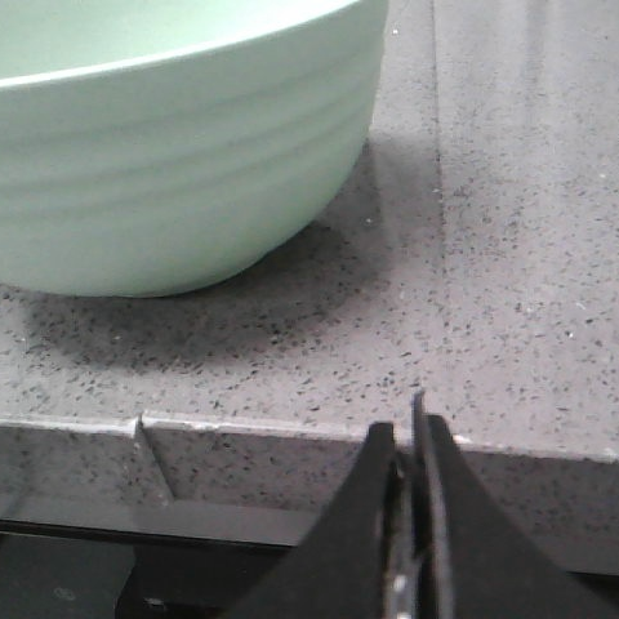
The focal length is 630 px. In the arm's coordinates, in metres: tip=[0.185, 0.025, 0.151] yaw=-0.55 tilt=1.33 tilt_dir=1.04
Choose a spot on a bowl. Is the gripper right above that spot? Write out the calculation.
Bowl: pixel (170, 136)
Spot straight below the gripper: (431, 599)
Error right in the picture ≈ -0.055 m
Error up in the picture ≈ 0.076 m
Picture right, in the arm's axes = (cos(yaw), sin(yaw)) = (cos(-0.55), sin(-0.55)) = (0.853, -0.523)
Picture up, in the arm's axes = (-sin(yaw), cos(yaw)) = (0.523, 0.853)
Move = error right × picture right + error up × picture up = -0.055 × (0.853, -0.523) + 0.076 × (0.523, 0.853) = (-0.007, 0.094) m
Target = tip + move = (0.185, 0.025) + (-0.007, 0.094) = (0.178, 0.119) m
Length of the move = √((-0.007)² + 0.094²) = 0.094 m
Lined up (within 0.02 m)? 0.094 ≥ 0.02, so no
